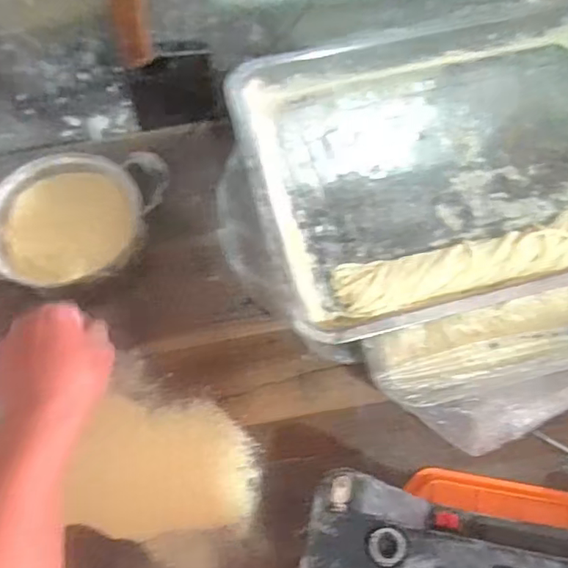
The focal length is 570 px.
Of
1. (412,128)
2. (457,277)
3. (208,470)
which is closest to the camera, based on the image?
(457,277)

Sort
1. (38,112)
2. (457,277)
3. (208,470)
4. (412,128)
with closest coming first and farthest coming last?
1. (457,277)
2. (208,470)
3. (412,128)
4. (38,112)

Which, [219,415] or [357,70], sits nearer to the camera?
[219,415]

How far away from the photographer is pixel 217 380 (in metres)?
0.590

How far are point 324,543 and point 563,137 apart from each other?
0.482m

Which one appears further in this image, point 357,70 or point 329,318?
point 357,70

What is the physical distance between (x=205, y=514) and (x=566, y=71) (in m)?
0.610

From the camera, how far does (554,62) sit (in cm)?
63.4

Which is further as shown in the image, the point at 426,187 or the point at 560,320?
the point at 426,187

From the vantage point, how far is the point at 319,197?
22.87 inches

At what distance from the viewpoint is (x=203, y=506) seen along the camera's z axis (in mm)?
534

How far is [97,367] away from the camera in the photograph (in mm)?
456

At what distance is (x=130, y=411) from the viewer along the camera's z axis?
57.4cm

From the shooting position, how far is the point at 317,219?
568 mm

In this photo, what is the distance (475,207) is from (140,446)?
1.327 feet

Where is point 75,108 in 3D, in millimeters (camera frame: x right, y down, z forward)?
(-243, -205, 707)

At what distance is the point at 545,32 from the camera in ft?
2.125

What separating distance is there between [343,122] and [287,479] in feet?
1.260

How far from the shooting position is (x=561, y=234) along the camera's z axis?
510 millimetres

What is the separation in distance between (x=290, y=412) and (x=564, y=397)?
0.257 meters

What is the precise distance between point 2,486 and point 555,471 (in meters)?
0.465

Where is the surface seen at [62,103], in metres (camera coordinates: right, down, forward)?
(-0.254, -0.207, 0.696)

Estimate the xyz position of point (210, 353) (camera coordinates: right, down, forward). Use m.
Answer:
(-0.075, 0.073, 0.605)
